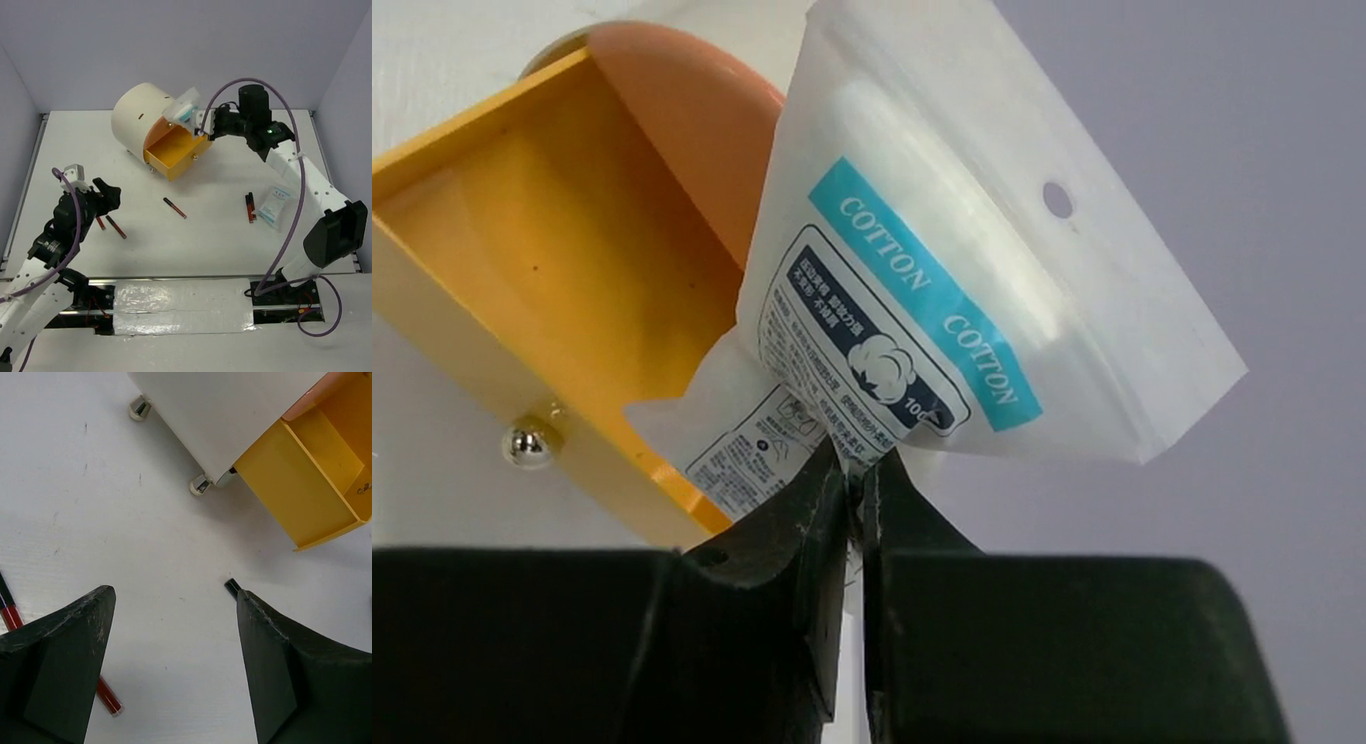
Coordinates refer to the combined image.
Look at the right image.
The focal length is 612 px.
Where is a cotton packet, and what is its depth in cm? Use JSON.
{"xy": [964, 264], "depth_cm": 10.8}
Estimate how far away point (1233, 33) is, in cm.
40.3
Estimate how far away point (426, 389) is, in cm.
33.4
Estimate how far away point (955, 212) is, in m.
0.107
